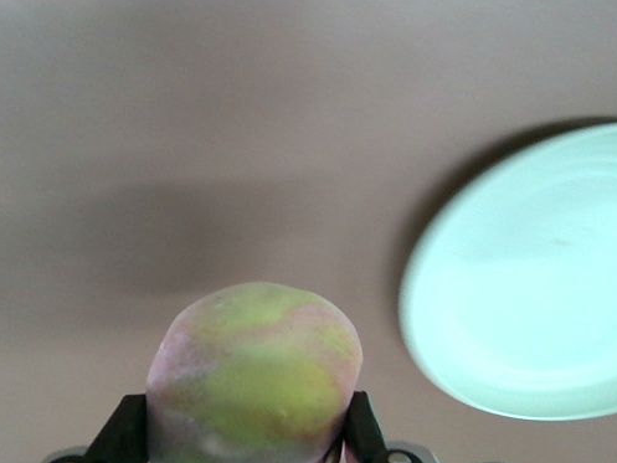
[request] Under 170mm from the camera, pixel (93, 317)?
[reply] no
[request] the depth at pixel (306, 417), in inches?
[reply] roughly 5.1in
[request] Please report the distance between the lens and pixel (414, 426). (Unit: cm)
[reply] roughly 39.9cm
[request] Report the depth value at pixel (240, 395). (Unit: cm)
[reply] roughly 13.1cm
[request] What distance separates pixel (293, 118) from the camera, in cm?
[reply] roughly 28.1cm
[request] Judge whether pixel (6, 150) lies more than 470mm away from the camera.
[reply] no
